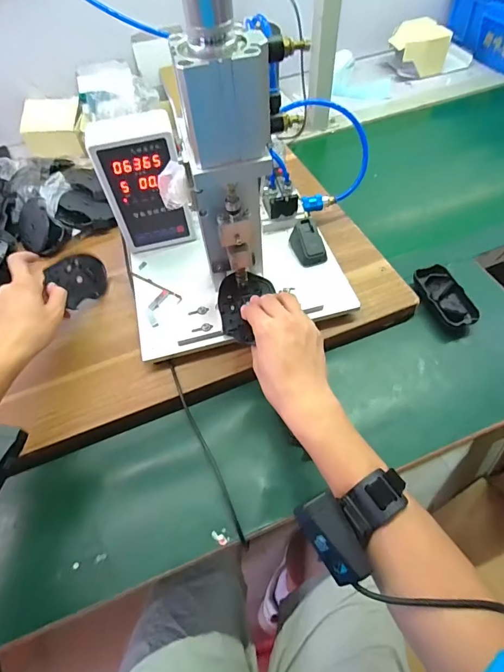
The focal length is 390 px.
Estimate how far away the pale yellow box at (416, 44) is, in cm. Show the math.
Edges: (388, 42), (451, 42)
Physical size ~ 15.8 cm
Size in pixels = 451 - 388 = 63 px
Distance = focal length * physical size / size in pixels = 390 * 15.8 / 63 = 97.8 cm
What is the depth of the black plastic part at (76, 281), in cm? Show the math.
Edges: (45, 285), (99, 260)
Physical size ~ 9.0 cm
Size in pixels = sqrt((99 - 45)**2 + (285 - 260)**2) = 60 px
Distance = focal length * physical size / size in pixels = 390 * 9.0 / 60 = 58.5 cm
